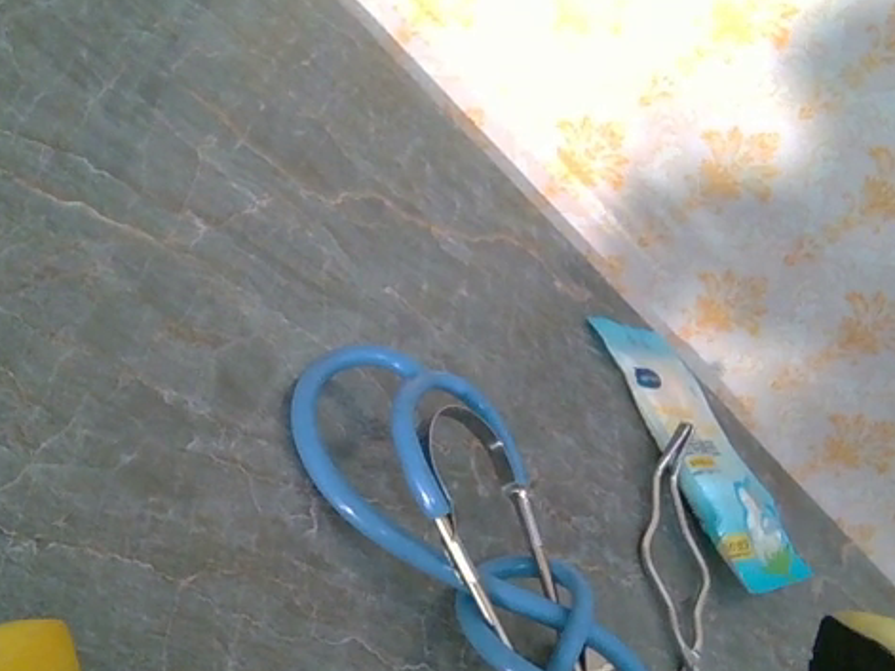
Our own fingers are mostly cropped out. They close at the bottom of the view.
- Is the gripper to the left of the pale blue packet in the image?
- Yes.
- How much farther forward along the tool axis is the pale blue packet than the fingertips? A rough figure will do. Answer in a sentence.
- The fingertips would draw even with the pale blue packet after a forward move of 28 centimeters.
